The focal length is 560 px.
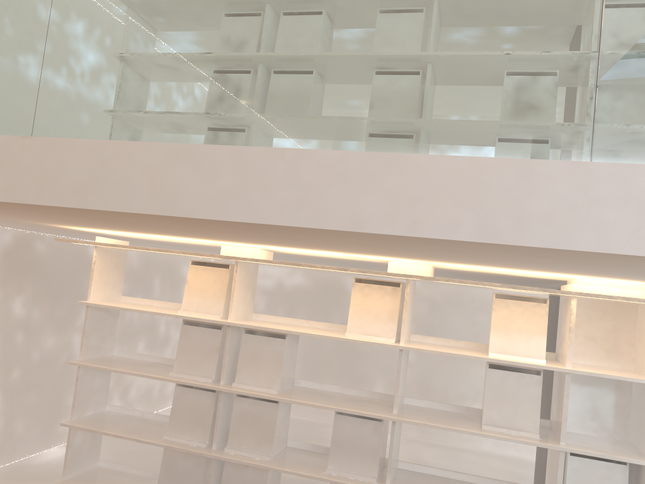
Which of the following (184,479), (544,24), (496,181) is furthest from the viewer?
(184,479)

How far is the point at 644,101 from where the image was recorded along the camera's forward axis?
1459 millimetres

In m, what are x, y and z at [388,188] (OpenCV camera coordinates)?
(0.18, -0.14, 1.50)

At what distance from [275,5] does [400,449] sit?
526 cm

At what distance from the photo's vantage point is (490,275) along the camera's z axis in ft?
10.4

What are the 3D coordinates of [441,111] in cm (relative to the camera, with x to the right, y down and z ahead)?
(34, -37, 160)

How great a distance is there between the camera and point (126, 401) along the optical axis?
582 centimetres

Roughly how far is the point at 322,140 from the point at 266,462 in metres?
1.77

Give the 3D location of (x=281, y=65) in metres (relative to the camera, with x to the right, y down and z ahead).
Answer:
(-0.13, -0.55, 1.74)

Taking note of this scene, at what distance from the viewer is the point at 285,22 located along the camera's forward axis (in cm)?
175

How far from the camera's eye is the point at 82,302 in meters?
3.06

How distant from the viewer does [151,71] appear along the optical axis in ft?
6.11

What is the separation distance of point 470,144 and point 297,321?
5.89 ft

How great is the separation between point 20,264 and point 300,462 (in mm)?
2849

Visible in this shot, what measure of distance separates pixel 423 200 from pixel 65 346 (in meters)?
4.35

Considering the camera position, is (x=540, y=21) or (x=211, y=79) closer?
(x=540, y=21)

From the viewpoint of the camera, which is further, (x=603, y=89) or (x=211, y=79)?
(x=211, y=79)

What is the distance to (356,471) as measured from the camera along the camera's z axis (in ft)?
8.82

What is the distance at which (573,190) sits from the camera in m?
1.38

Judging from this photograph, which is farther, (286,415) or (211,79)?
(286,415)

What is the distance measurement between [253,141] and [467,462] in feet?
16.8

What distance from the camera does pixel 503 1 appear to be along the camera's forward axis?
62.2 inches

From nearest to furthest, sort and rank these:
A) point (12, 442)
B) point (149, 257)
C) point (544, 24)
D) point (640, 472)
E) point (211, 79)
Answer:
point (544, 24) < point (211, 79) < point (640, 472) < point (12, 442) < point (149, 257)
